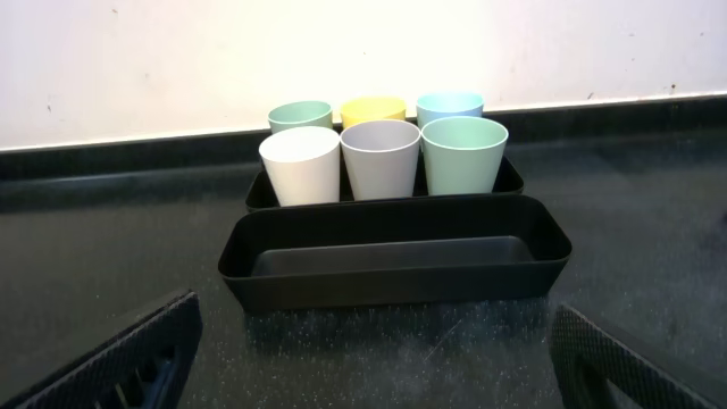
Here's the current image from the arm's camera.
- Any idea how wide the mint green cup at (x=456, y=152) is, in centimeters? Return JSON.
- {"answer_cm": 6.5}
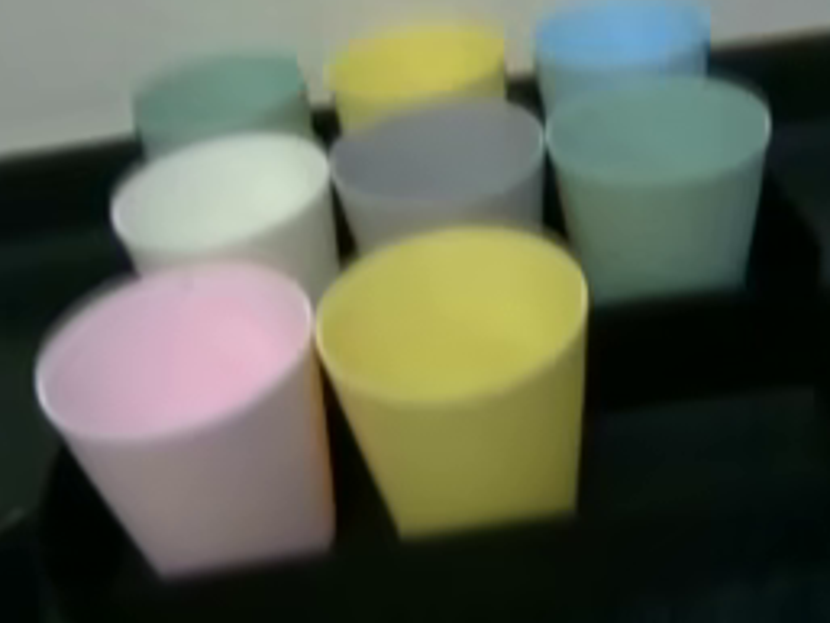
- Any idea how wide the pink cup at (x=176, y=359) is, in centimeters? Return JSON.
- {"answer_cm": 6.5}
